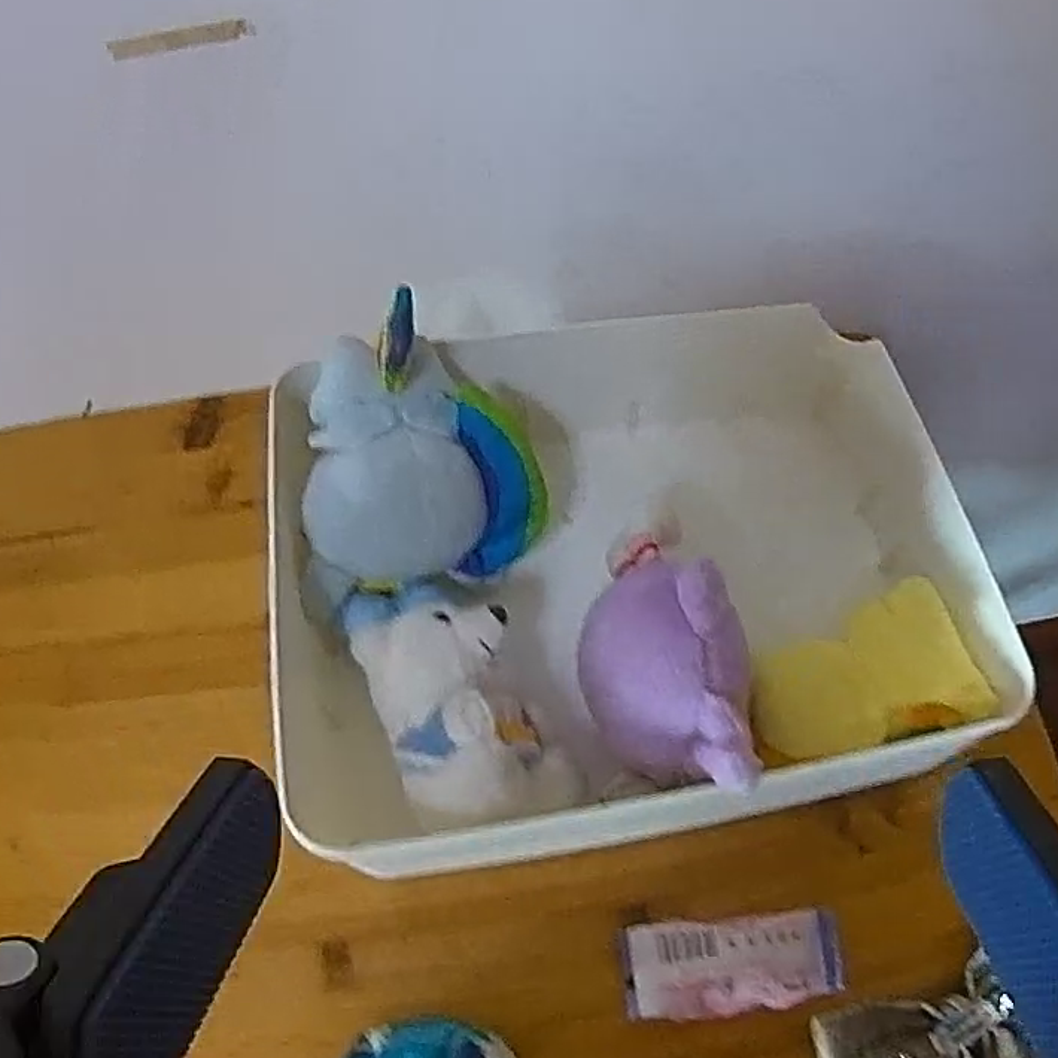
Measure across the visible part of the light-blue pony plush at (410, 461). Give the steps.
Real size ≈ 10.8 cm
Edge pixels: (382, 337), (437, 575)
Size in the image = √((437 − 382)² + (575 − 337)²) = 244 px
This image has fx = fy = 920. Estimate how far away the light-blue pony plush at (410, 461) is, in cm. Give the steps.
Depth = focal length × real size ÷ size in the image = 920 × 10.8 ÷ 244 = 40.7 cm
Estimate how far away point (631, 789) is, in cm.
37.6
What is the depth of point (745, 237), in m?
0.47
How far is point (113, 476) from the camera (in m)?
0.46
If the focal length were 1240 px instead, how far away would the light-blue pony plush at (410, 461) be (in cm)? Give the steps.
Depth = focal length × real size ÷ size in the image = 1240 × 10.8 ÷ 244 = 54.9 cm
